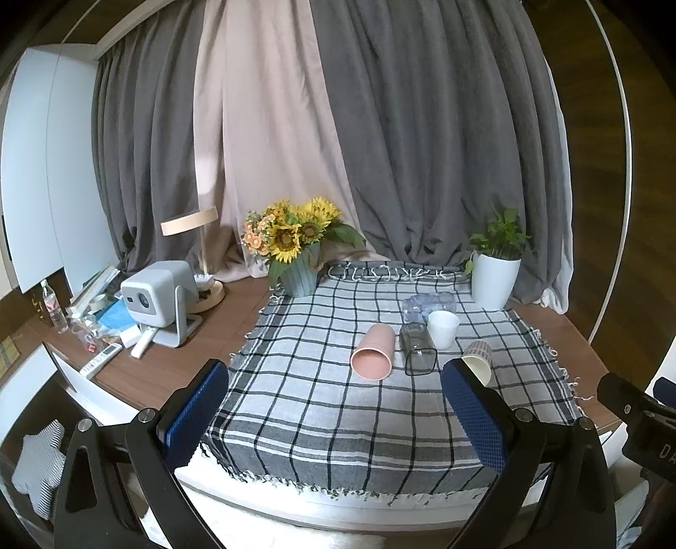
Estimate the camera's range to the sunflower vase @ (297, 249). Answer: 59.4 cm
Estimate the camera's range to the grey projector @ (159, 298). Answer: 48.2 cm
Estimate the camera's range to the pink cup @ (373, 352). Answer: 45.7 cm
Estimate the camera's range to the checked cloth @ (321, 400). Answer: 41.6 cm
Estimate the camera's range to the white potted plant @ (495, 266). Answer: 55.9 cm
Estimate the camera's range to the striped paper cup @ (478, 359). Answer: 37.9 cm
